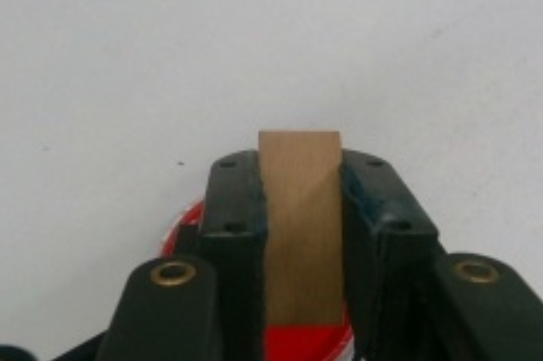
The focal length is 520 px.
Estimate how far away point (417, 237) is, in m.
0.08
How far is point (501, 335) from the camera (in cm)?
6.5
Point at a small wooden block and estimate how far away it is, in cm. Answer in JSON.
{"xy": [300, 154], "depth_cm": 10.2}
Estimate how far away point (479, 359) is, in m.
0.06
